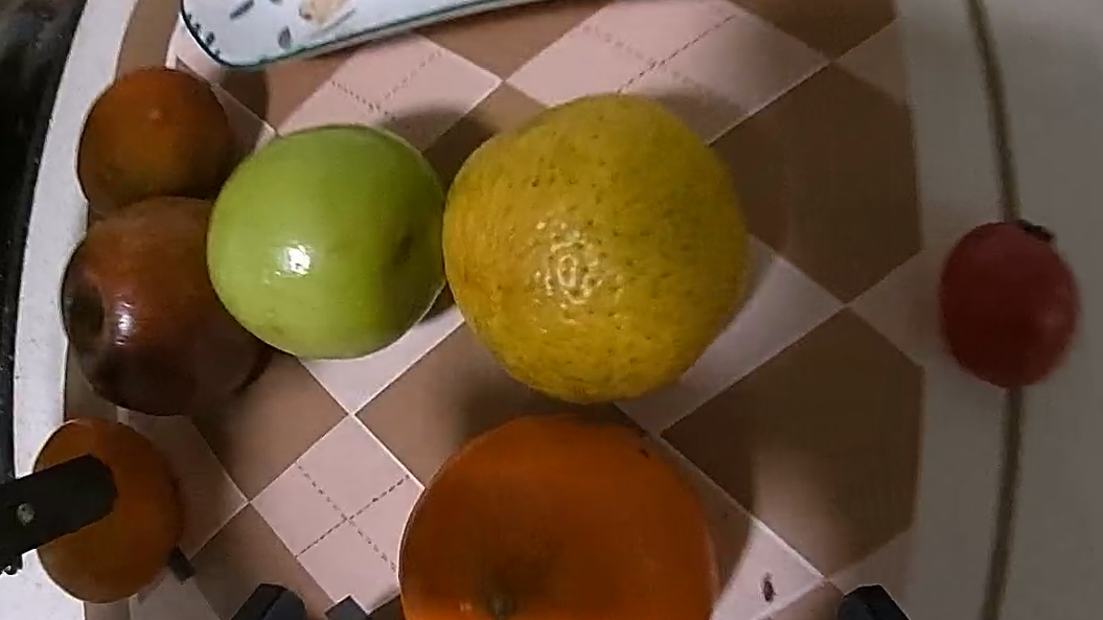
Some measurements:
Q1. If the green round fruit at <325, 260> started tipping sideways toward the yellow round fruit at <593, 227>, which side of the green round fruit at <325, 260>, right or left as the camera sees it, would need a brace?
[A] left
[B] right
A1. [B]

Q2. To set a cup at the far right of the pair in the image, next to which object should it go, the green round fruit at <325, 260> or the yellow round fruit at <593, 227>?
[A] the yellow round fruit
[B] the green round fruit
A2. [A]

